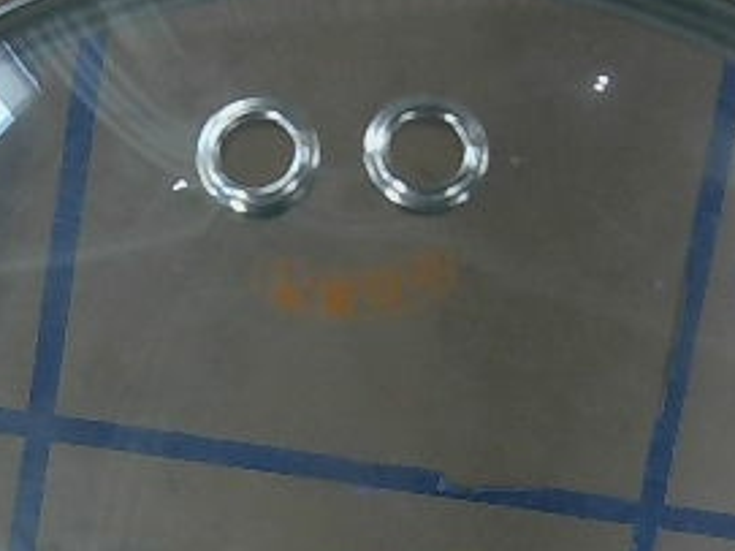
[request] Along the viewing direction, how far away is point (166, 175)? Use a full sentence.
[reply] Looking through the camera, point (166, 175) is about 0.224 m away.
[request] Tell me the distance from the viewpoint to point (291, 31). Use a full sentence.
[reply] Along the camera's viewing axis, point (291, 31) is 0.205 m out.
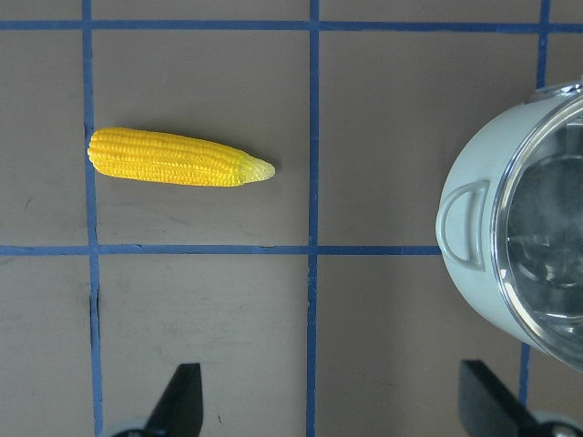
[request] Along the viewing direction, how far away is point (201, 298)? Use a full sentence.
[reply] Looking through the camera, point (201, 298) is about 0.466 m away.
[request] Tell me the distance from the viewpoint to point (146, 38). Use a full sentence.
[reply] Along the camera's viewing axis, point (146, 38) is 0.444 m out.
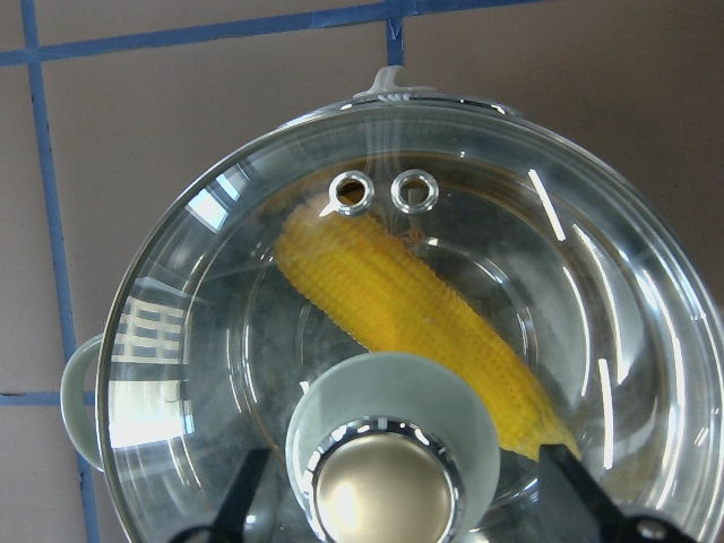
[request] Along the viewing direction, how far away is point (690, 48)? Use a full sentence.
[reply] Looking through the camera, point (690, 48) is about 0.296 m away.
[request] Tell me the distance from the viewpoint to point (217, 233). Use a full sentence.
[reply] Along the camera's viewing axis, point (217, 233) is 0.220 m out.
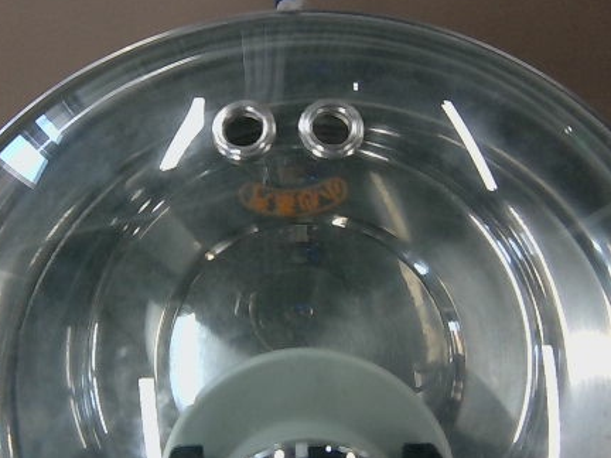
[request] Along the viewing direction, how far away is point (511, 420)? Use a full sentence.
[reply] Looking through the camera, point (511, 420) is about 0.261 m away.
[request] Tell me the distance from the viewpoint to point (600, 307). Use a full sentence.
[reply] Along the camera's viewing axis, point (600, 307) is 0.217 m out.
